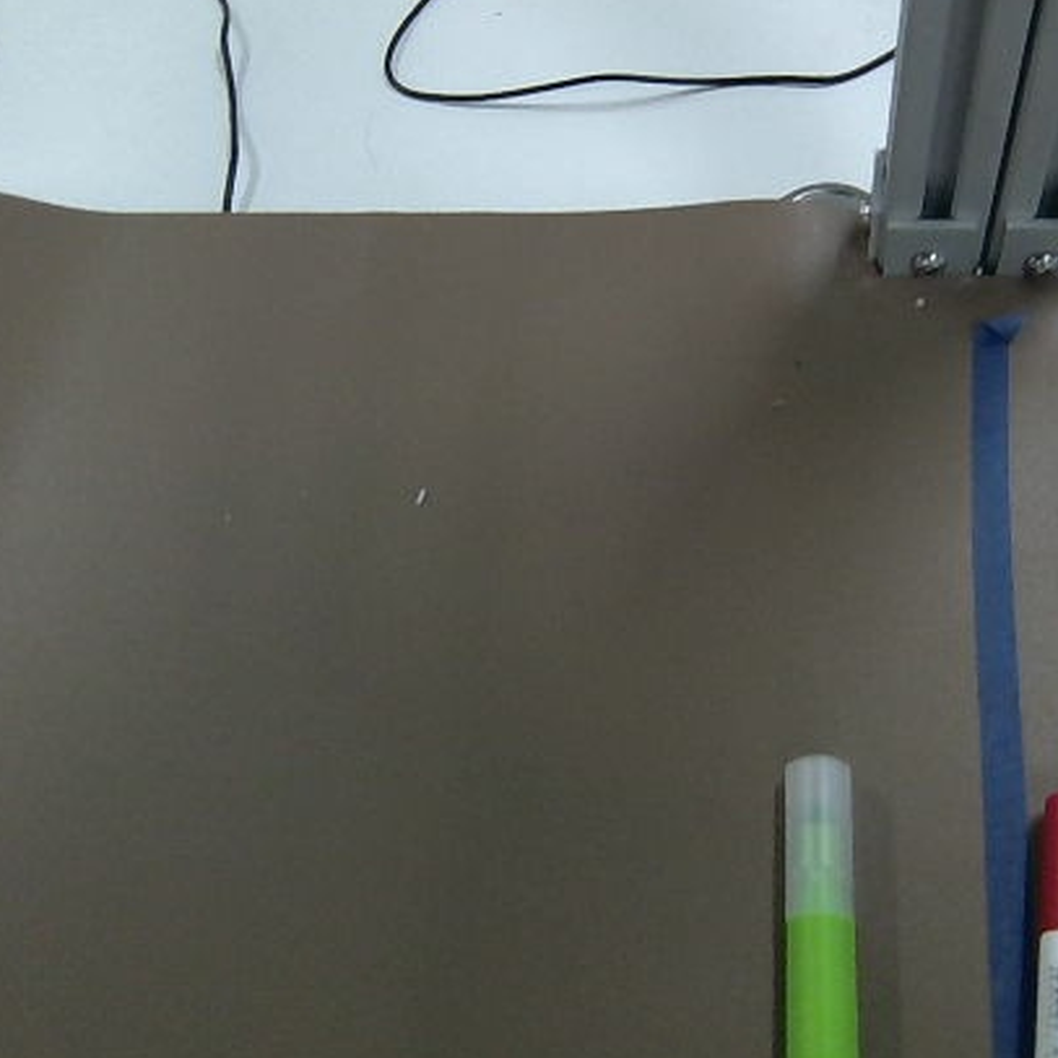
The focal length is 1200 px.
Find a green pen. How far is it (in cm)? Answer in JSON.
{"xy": [822, 1038], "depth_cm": 27.3}
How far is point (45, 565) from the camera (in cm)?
37.0
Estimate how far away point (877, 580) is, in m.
0.34
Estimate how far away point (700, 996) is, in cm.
28.9
